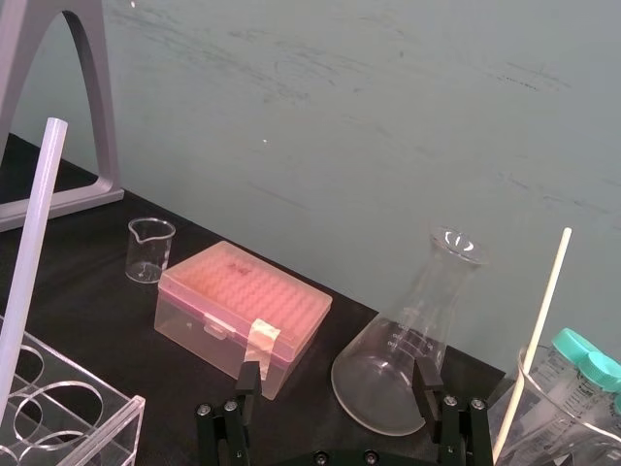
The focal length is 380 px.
As for the point at (137,86) and the point at (284,65), the farther away is the point at (137,86).
As for the point at (212,102) and the point at (473,129), the farther away is the point at (212,102).
As for the point at (442,138) and the point at (127,317), the farther away is the point at (442,138).
The depth at the point at (434,164) is 606 mm.
A string stretched from the point at (284,65) to the point at (127,317) would measure 491 mm.
The 3D distance between the point at (434,164) and the point at (212,102) comes to 411 mm.
